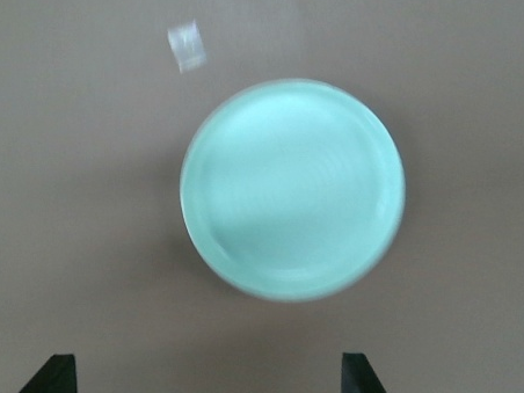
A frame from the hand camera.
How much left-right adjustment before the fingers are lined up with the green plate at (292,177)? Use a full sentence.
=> Centering the tool tip on the green plate at (292,177) calls for a sideways translation of 5.5cm to the right.
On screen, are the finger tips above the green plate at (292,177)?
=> No.
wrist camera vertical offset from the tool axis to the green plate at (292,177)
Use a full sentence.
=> According to the wrist camera, the green plate at (292,177) sits relative to the claw's center line at 5.7cm up.
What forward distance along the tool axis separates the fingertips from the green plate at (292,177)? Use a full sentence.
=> Ignoring sideways offset, the green plate at (292,177) is ahead of the fingertips along the gripper's pointing direction by 20.9cm.
